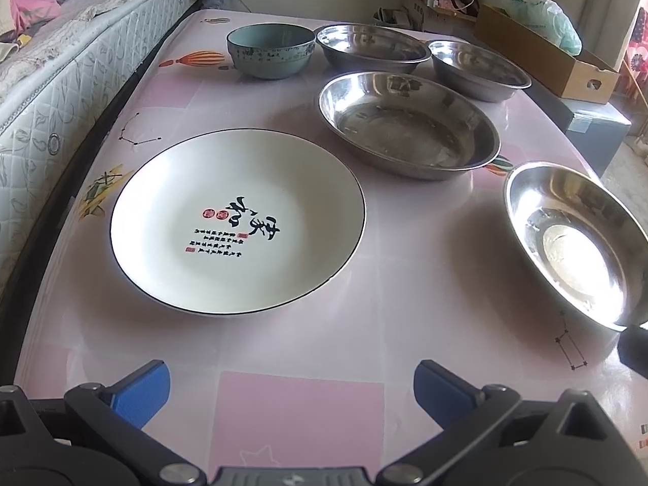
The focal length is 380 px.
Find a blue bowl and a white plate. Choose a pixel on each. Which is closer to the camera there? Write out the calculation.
Blue bowl: at (272, 51), depth ≈ 39.4 cm
White plate: at (238, 221), depth ≈ 28.9 cm
Depths: 28.9 < 39.4
Closer to the camera: white plate
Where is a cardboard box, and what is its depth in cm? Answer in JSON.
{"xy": [585, 77], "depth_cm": 64.3}
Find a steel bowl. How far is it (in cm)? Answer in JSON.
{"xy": [408, 124], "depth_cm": 38.4}
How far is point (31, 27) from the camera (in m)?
0.634
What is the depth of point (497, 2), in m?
1.111
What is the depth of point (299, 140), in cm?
31.1
